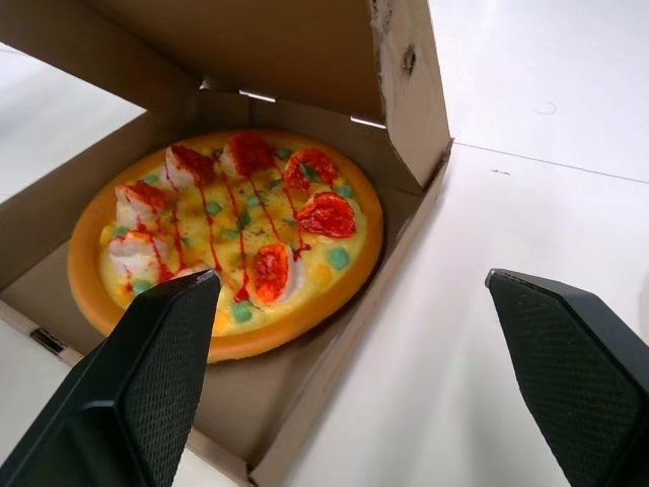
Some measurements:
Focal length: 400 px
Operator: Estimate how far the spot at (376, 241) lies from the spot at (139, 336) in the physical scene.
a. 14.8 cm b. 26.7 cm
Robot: a.
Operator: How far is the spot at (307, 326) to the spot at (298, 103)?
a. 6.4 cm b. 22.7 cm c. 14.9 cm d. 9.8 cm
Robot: c.
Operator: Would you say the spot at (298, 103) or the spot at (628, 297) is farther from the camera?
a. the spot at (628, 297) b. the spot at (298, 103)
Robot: b.
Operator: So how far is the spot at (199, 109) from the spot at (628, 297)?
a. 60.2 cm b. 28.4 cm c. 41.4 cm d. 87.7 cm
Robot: b.
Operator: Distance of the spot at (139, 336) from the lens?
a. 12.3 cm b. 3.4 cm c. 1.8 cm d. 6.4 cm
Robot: d.
